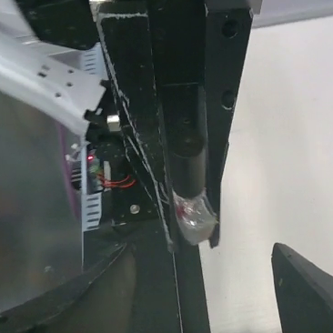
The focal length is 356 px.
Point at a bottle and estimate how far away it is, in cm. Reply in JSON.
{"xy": [195, 215], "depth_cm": 17.2}
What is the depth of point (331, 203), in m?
0.505
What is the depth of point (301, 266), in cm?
11.6
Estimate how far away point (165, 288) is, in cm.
47.8
